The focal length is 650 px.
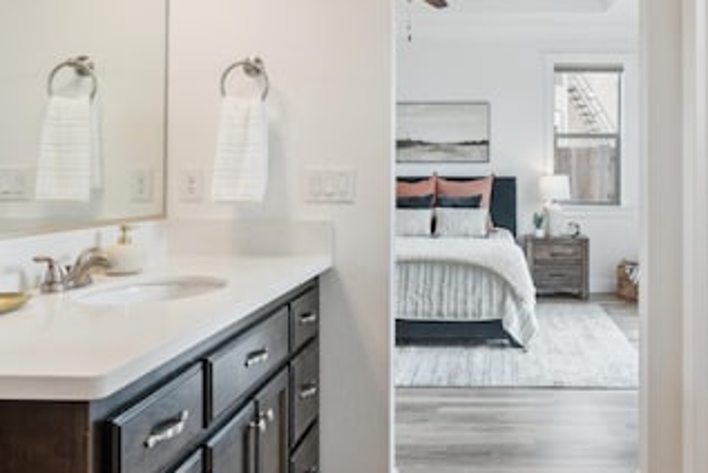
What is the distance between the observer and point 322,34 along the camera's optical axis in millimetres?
2322

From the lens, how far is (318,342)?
2371mm

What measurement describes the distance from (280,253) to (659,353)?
137cm

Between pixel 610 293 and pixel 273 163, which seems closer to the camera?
pixel 273 163

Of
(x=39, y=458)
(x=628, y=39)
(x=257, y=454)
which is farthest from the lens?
(x=628, y=39)

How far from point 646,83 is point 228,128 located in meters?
1.45

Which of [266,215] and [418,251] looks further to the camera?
[418,251]

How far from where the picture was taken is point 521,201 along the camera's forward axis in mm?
6368

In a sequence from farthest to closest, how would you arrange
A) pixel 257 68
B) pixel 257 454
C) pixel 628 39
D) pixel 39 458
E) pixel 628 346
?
pixel 628 39
pixel 628 346
pixel 257 68
pixel 257 454
pixel 39 458

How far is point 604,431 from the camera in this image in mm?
2983

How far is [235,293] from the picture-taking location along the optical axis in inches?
67.3

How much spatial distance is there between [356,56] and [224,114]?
1.60ft

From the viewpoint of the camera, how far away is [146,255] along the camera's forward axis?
2.25 metres

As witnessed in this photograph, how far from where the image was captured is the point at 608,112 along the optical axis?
20.6 ft

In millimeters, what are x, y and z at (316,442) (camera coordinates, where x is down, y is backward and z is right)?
(701, -2367, -108)

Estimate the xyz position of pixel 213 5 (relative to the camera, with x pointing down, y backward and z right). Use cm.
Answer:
(-83, -241, -48)

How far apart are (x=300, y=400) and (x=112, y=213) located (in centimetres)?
84

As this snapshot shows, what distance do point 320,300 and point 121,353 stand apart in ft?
3.95

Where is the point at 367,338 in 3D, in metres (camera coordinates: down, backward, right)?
(0.35, -2.37, 0.06)

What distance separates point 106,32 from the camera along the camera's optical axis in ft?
7.15

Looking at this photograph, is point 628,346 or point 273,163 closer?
point 273,163

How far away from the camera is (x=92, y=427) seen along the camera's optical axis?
1.14m

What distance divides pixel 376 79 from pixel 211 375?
3.99 ft
